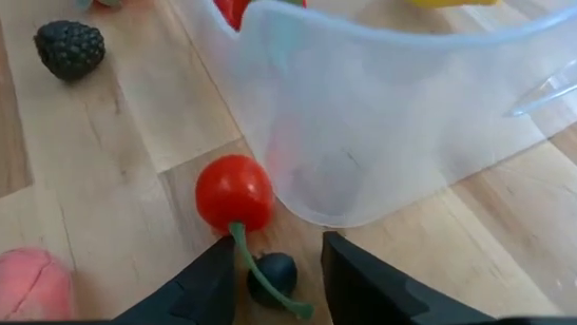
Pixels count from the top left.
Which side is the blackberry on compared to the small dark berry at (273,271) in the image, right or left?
left
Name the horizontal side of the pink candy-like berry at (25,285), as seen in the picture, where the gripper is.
right
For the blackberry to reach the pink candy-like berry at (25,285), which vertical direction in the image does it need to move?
down
